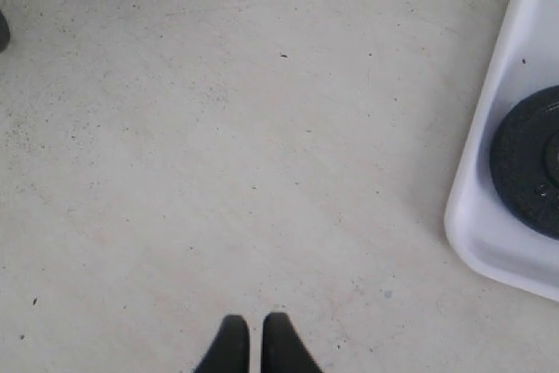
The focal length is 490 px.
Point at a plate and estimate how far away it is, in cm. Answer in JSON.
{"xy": [539, 158], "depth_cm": 28.2}
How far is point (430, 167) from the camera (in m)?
0.301
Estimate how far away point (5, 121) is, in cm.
33.5
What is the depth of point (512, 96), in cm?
30.2
